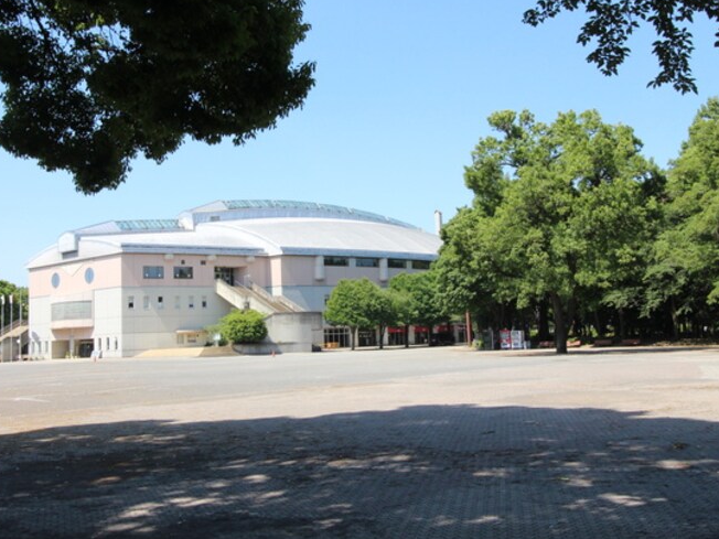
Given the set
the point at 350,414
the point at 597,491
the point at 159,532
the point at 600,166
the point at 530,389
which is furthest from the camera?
the point at 600,166

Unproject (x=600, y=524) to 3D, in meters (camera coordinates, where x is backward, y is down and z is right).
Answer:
(-6.21, 1.95, 1.84)

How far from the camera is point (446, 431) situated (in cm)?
1216

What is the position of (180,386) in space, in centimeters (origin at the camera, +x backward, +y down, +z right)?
(-2552, 372, -570)

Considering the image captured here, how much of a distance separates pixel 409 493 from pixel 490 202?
40.4 meters

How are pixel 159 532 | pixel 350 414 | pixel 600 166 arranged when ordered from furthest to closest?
1. pixel 600 166
2. pixel 350 414
3. pixel 159 532

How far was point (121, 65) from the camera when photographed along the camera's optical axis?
872 centimetres

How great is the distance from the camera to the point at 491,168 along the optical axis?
4573 centimetres

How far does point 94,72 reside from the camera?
889cm

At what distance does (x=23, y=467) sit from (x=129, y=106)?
179 inches

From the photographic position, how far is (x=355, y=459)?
9671 millimetres

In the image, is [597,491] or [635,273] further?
[635,273]

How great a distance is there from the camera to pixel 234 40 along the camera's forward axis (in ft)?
24.9

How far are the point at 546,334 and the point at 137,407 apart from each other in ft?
163

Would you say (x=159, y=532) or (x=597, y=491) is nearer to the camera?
(x=159, y=532)

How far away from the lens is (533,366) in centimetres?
3101

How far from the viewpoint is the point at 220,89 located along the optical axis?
9257 millimetres

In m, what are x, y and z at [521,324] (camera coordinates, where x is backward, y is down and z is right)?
(-67.91, 4.63, 13.57)

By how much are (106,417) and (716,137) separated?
115 feet

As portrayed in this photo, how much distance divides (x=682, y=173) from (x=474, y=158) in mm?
11434

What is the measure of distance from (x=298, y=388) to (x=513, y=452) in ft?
43.9

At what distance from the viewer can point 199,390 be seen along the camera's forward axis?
76.0 ft

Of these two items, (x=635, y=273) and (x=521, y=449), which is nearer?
(x=521, y=449)
